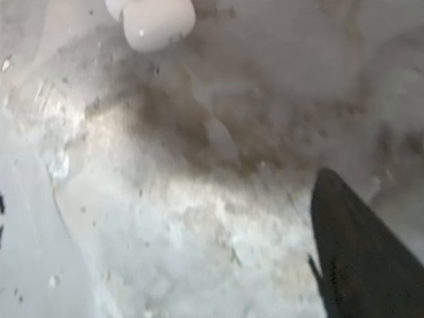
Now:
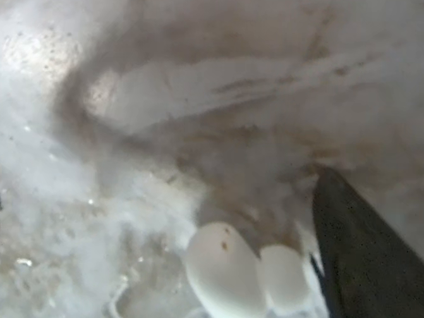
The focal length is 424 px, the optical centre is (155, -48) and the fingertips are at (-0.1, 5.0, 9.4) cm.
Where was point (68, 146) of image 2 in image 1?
[332, 45]
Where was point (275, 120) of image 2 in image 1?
out of view
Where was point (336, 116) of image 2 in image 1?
out of view
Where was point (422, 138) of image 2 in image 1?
out of view
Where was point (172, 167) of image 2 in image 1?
out of view
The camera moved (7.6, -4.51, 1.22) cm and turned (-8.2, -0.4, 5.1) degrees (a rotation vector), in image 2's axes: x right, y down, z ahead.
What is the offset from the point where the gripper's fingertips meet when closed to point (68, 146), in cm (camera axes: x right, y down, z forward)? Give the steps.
In image 1: (332, 45)
Lens distortion: small
Without the rotation = (332, 45) rotated by (8.2, 0.4, -5.1) degrees = (337, -33)
Disparity in x = 337 - 68 = 269 px
Pixels from centre = 337 - 155 = 182 px
Depth = (focal length * move right - pixels from centre * move ahead) / disparity = (424 * 7.6 - 182 * 1.22) / 269 = (3222.4 - 222.04) / 269 = 3000.36 / 269 = 11.2 cm
Right of the camera ~ -2.3 cm
Down from the camera ~ 4.8 cm
Offset = (right, down, depth) - fingertips = (-2.3, 4.8, 11.2) - (-0.1, 5.0, 9.4) = (-2.2, -0.2, 1.8) cm
Between the fingers? no
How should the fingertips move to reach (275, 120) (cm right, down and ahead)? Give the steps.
In image 1: out of view, so can't triangulate
Estimated depth ~ 9.8 cm
Right of the camera ~ 2.8 cm
Down from the camera ~ 3.7 cm
Offset = (right, down, depth) - fingertips = (2.8, 3.7, 9.8) - (-0.1, 5.0, 9.4) = (2.9, -1.3, 0.4) cm
Between the fingers? maybe
